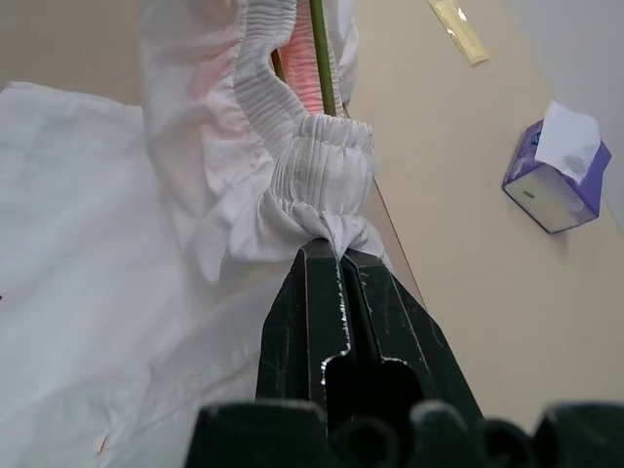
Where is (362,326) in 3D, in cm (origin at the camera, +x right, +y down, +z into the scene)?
(0.9, 1.6, 6.6)

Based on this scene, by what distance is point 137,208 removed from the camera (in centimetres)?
25.5

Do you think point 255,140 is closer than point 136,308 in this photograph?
Yes

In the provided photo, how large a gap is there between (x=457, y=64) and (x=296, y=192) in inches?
18.94

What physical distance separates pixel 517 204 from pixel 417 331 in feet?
1.456

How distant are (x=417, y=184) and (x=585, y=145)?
0.202m

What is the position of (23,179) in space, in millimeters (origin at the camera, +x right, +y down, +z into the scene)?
(-173, -32, 232)

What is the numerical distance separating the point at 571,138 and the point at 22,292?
0.511 m

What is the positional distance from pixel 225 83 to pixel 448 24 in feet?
1.542

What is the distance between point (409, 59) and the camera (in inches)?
17.63

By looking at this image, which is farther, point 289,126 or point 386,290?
point 289,126

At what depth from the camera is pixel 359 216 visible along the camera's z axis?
0.095m

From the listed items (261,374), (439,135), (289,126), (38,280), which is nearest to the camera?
(261,374)

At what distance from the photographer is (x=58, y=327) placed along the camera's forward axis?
0.211 m

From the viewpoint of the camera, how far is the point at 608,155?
1.440 ft

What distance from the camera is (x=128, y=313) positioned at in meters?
0.227

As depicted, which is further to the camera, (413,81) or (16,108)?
(413,81)

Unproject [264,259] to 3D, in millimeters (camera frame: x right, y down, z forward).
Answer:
(-12, 8, 110)

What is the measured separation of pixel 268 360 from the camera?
61 millimetres

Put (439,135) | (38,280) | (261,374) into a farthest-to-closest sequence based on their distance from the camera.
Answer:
(439,135) > (38,280) > (261,374)

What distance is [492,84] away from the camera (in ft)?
1.666

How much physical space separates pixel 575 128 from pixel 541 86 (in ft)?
0.554

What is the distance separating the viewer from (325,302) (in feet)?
0.223
